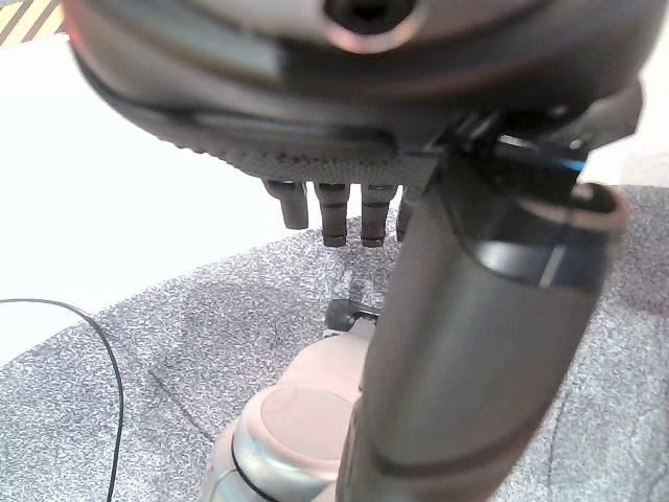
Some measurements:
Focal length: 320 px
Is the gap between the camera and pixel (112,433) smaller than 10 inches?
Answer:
no
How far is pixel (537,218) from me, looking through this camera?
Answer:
2.2 inches
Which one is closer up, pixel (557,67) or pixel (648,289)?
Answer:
pixel (557,67)
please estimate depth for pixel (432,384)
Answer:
3.0 inches
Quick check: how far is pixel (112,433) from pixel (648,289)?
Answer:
34.7 inches
